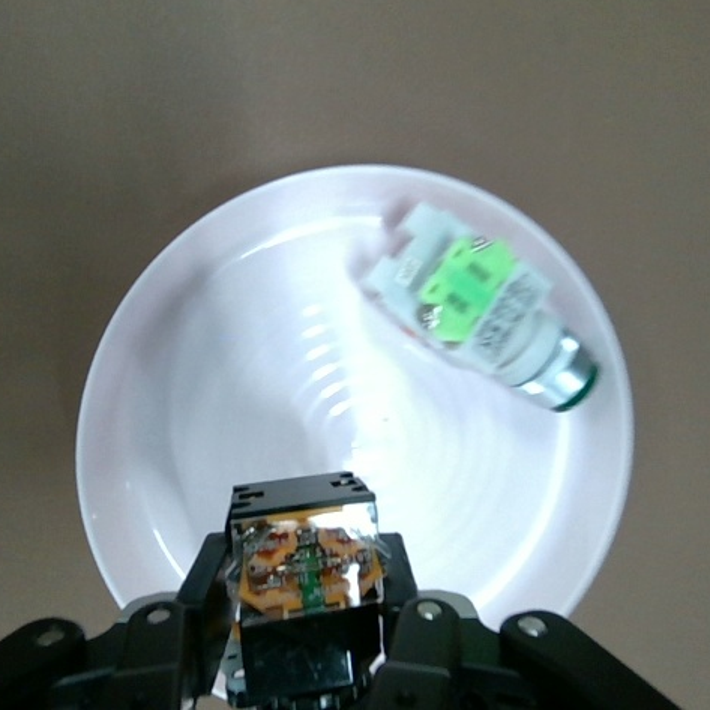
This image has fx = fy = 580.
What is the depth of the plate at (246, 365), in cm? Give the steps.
Physical size ≈ 18.5 cm
Edge pixels: (89, 376), (630, 407)
Apparent size = √((630 - 89)² + (407 - 376)²) = 542 px
Depth = focal length × physical size / apparent size = 580 × 18.5 / 542 = 19.8 cm
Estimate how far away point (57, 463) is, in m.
0.18
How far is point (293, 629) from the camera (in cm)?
11.8
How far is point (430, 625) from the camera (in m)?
0.11
